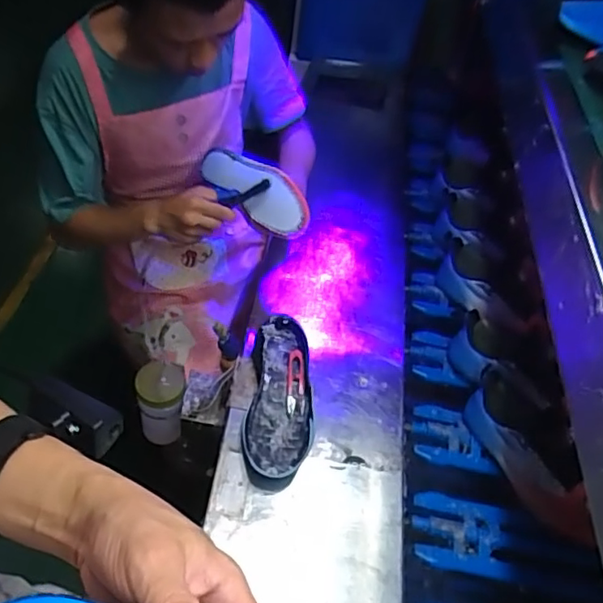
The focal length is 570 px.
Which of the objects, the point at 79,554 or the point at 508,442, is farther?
the point at 508,442

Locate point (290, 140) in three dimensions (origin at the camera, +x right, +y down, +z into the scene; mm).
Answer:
(-28, -308, 1115)

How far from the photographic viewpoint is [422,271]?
1.080 m

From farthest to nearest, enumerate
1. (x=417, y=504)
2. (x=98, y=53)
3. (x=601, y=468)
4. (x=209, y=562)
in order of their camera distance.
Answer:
1. (x=98, y=53)
2. (x=417, y=504)
3. (x=601, y=468)
4. (x=209, y=562)

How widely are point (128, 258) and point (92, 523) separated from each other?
840 millimetres

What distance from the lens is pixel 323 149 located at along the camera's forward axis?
1.551 meters

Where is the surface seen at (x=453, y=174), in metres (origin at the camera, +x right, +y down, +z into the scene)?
(0.309, -0.261, 1.247)

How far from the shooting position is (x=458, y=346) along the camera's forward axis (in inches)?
35.23

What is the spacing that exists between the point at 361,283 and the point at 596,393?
0.563 meters

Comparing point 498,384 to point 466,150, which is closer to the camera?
point 498,384

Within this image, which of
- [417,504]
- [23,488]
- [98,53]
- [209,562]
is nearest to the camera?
[209,562]

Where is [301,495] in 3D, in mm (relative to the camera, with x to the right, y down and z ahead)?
(-3, 247, 711)

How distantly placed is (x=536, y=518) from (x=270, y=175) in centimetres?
59.5

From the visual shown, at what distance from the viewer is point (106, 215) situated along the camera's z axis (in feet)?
2.932

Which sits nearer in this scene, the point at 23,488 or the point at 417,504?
the point at 23,488

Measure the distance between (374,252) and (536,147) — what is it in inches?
16.38

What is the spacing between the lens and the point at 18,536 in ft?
1.075

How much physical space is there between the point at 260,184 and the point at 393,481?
1.492 ft

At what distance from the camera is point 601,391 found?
1.394ft

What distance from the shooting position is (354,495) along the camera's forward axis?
0.720 m

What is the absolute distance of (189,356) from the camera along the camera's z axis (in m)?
1.049

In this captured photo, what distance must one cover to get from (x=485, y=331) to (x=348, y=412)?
251 millimetres

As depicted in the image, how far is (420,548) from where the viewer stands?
2.374 feet
